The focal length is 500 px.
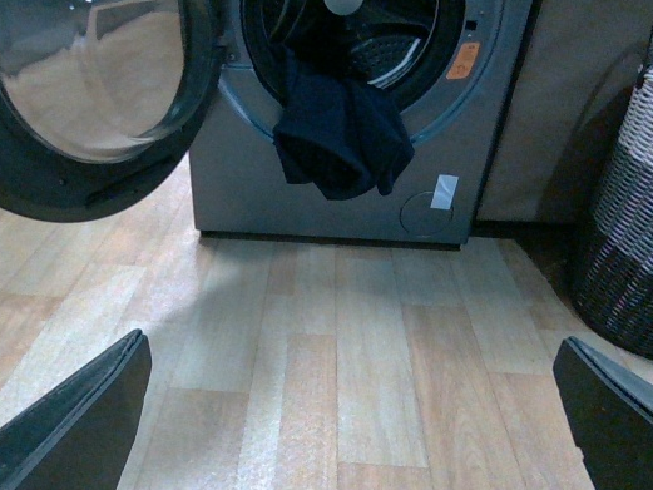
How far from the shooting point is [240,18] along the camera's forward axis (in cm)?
85.1

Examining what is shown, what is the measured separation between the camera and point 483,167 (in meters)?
1.04

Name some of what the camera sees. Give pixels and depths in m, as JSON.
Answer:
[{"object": "wood floor", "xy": [315, 453], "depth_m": 0.692}]

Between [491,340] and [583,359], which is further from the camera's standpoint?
[491,340]

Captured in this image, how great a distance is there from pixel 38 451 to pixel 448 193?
1059 millimetres

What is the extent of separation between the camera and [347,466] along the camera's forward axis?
2.228ft

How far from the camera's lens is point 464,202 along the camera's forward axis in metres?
1.09

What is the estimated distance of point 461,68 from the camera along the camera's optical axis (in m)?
0.91

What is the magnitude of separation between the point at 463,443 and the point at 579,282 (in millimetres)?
475

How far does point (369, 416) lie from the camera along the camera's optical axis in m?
0.76

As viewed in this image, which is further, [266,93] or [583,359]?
[266,93]

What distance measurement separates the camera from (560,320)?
0.99 m

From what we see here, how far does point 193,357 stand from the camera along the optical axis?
0.82 m

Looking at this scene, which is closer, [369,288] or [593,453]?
[593,453]

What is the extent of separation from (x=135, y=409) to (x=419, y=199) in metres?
1.02

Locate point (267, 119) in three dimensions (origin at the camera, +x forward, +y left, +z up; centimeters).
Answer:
(96.0, 11.3, 24.0)

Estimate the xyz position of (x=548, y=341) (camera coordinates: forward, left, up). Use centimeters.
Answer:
(93.7, -40.9, -17.9)

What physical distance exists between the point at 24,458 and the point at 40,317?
3.074 feet
